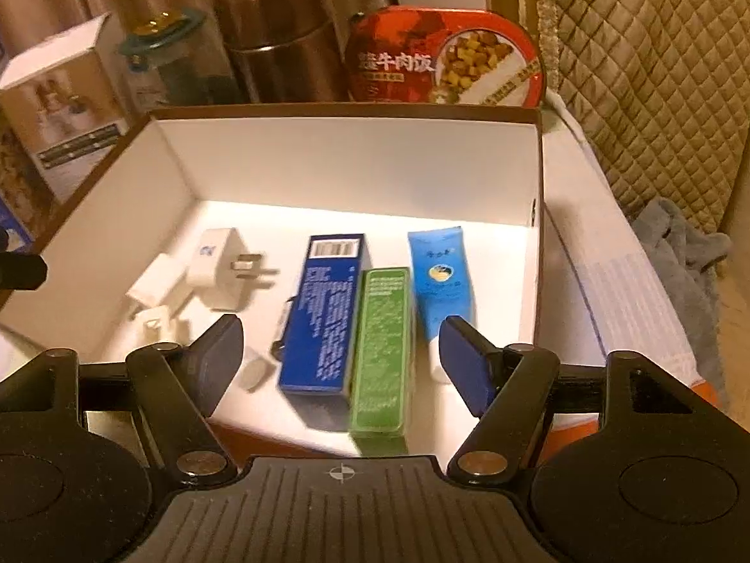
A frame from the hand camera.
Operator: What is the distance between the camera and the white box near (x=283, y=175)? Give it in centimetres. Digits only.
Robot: 42.3
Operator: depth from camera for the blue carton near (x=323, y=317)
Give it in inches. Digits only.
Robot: 11.1
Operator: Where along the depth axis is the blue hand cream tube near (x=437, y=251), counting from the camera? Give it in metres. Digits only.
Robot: 0.378
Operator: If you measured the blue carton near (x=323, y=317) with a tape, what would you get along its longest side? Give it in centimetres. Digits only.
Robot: 12.9
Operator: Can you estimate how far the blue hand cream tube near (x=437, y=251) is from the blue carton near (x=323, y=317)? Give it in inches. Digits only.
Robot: 5.2
